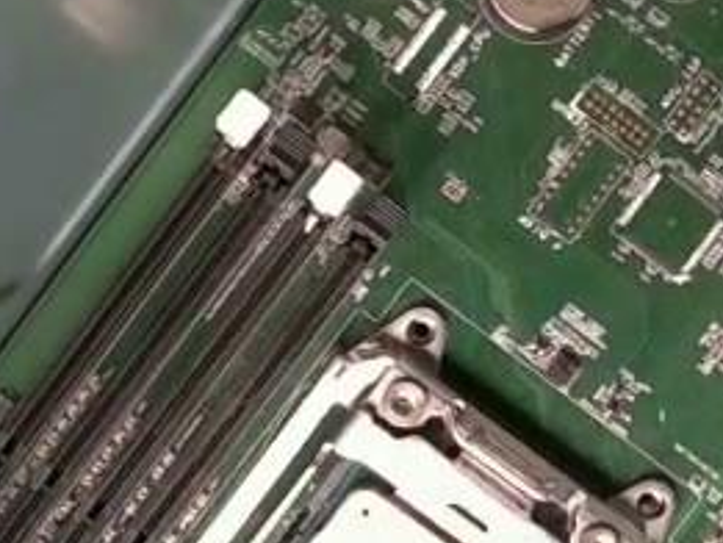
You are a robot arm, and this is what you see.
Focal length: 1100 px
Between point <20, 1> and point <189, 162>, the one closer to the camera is point <20, 1>.
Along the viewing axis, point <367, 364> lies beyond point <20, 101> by 3 inches.
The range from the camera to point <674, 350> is 8 inches.
